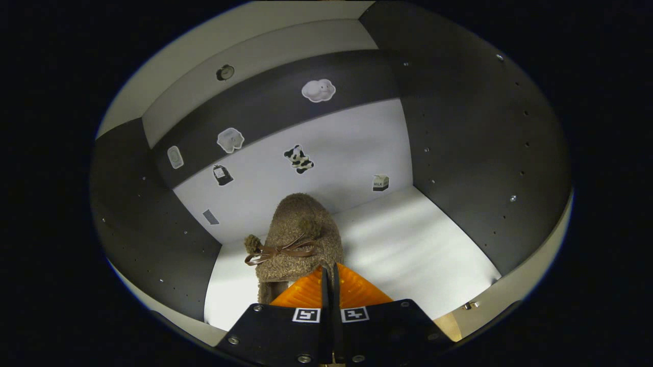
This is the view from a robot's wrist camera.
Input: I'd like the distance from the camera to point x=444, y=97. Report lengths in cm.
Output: about 12.6 centimeters
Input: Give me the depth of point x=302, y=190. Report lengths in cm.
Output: about 29.7 centimeters
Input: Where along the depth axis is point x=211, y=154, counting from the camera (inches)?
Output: about 9.0 inches
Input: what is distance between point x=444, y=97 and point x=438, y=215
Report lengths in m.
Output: about 0.223 meters
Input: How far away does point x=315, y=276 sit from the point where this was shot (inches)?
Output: about 4.5 inches
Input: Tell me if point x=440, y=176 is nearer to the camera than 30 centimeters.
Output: yes
